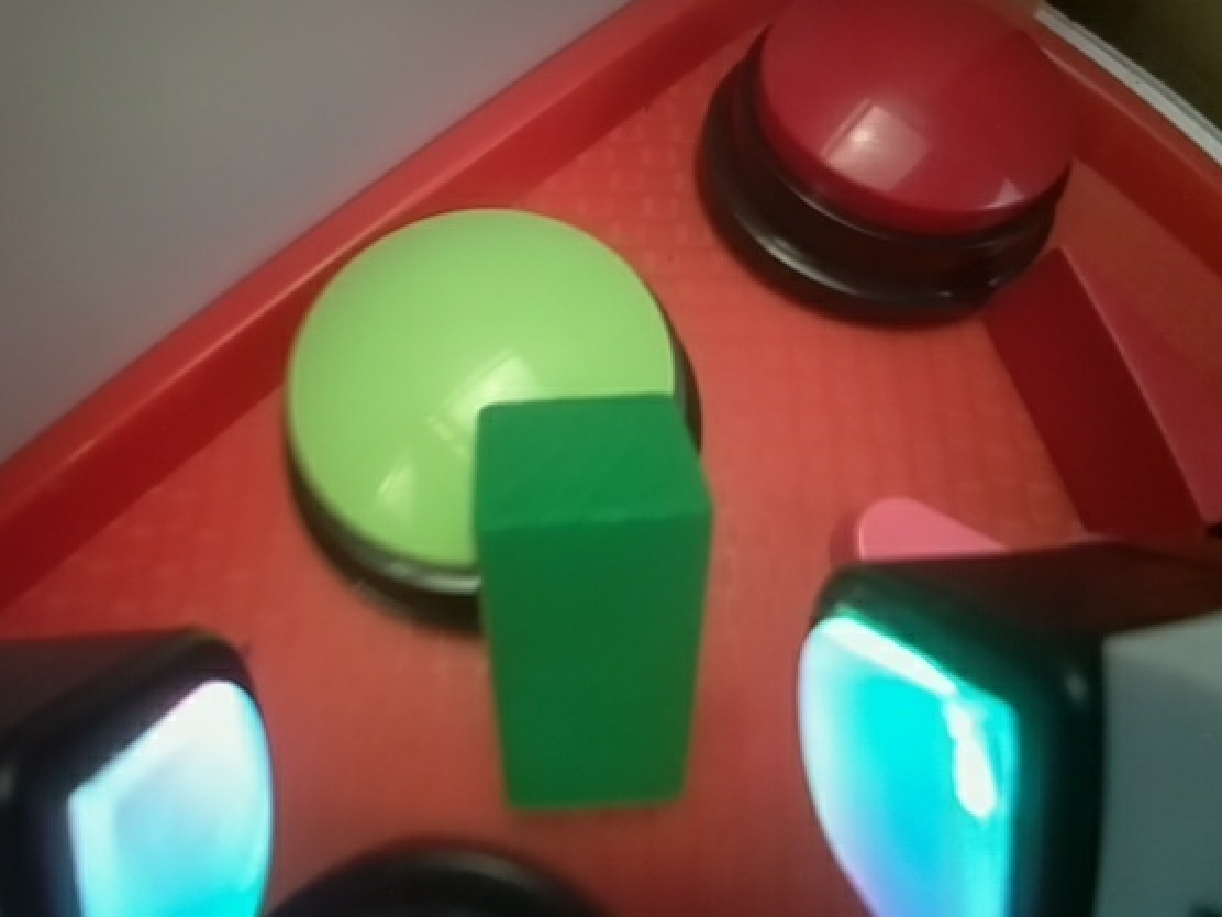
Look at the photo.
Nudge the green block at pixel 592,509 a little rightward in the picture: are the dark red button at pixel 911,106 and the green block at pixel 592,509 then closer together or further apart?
closer together

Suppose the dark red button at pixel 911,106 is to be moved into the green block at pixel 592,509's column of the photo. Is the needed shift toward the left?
yes

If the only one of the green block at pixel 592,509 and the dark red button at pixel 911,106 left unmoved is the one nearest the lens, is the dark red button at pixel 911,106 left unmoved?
no

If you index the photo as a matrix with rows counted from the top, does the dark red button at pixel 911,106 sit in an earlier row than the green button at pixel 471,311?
yes

